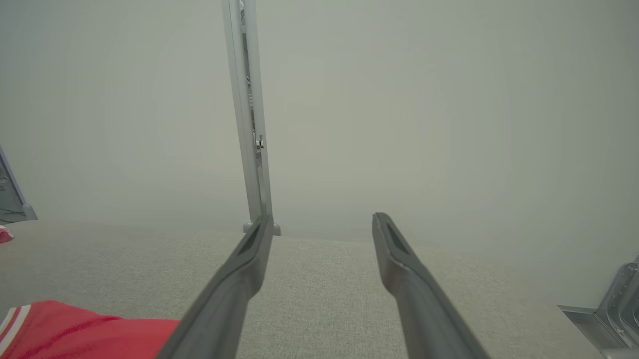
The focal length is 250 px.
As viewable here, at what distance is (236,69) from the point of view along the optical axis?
59.7 centimetres

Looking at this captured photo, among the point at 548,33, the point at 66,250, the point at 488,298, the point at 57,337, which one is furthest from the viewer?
the point at 548,33

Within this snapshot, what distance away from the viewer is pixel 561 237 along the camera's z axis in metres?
0.587

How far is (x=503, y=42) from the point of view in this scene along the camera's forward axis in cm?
47.7

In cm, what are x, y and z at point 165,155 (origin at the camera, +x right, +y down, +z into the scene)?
(-44.9, -13.1, 71.6)

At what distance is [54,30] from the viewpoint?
0.629 metres

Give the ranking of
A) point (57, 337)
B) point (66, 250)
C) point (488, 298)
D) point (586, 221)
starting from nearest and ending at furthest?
point (57, 337), point (488, 298), point (66, 250), point (586, 221)

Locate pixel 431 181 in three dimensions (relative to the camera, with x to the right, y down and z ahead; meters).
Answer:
(0.280, -0.045, 0.609)

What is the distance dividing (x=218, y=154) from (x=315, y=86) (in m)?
0.325

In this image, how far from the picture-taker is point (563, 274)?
62.1cm

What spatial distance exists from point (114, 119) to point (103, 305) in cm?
65.9

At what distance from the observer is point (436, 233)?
25.86 inches

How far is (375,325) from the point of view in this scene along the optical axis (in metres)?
0.257

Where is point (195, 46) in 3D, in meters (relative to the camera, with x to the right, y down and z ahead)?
(-0.300, -0.375, 0.587)

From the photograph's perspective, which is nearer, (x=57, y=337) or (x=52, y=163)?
(x=57, y=337)

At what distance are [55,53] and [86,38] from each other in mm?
134

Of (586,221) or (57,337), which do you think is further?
(586,221)

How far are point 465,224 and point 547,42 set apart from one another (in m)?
0.419

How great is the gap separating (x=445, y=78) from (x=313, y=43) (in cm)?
29.8

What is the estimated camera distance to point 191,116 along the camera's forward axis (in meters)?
0.657

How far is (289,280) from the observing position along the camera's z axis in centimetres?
32.0

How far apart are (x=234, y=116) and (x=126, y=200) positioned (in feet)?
1.663

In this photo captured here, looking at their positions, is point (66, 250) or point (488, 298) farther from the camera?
point (66, 250)
